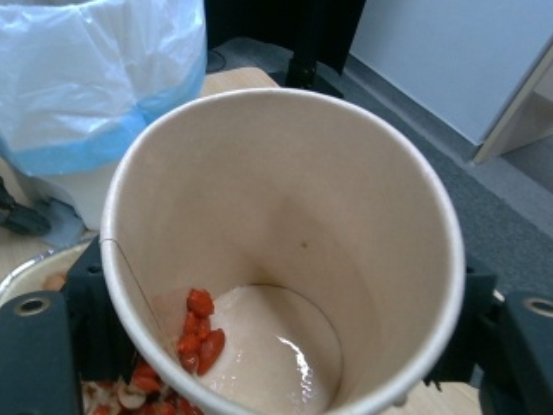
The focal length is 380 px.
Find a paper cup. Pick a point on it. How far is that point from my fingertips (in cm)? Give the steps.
Where the fingertips would meet: at (260, 229), depth ≈ 11.2 cm
Paper cup: at (279, 206), depth ≈ 12.9 cm
Ahead = object depth − fingertip depth = 12.9 − 11.2 = 1.7 cm
Right of the fingertips ≈ 0.8 cm
Down from the fingertips ≈ -0.7 cm
Straight-line distance = √(ahead² + right² + down²) = √(1.7² + 0.8² + (-0.7)²) = 2.0 cm
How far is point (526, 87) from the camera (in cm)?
121.8
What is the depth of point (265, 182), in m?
0.121
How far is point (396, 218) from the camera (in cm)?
8.9
